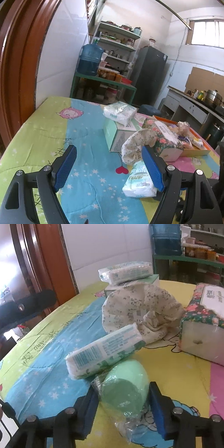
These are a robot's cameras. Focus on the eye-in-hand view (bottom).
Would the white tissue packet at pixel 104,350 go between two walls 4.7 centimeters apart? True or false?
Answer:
True
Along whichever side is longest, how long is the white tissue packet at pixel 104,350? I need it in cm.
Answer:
7.8
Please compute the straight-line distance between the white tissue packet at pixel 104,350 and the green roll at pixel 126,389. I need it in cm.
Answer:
4.2
